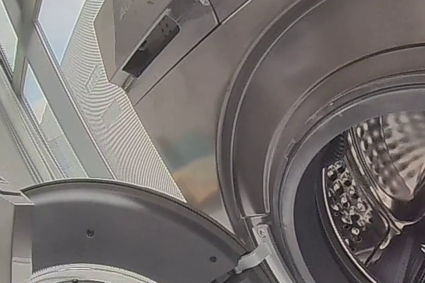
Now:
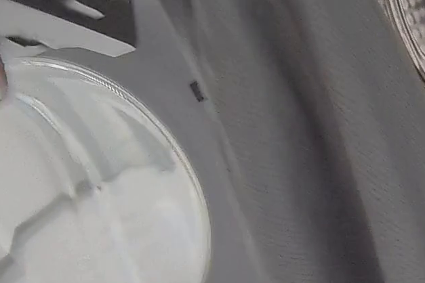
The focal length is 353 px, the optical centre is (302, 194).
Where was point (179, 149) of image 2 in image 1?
out of view
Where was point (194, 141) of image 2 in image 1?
out of view
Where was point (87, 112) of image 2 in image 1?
out of view
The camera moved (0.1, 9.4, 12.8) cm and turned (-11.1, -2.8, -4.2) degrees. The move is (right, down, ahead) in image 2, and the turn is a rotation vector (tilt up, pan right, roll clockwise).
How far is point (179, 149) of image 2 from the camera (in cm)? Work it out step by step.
Match in image 1: out of view, so can't triangulate
Estimated depth ≈ 26.5 cm
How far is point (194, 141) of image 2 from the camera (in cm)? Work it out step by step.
Match in image 1: out of view, so can't triangulate
Estimated depth ≈ 26.5 cm
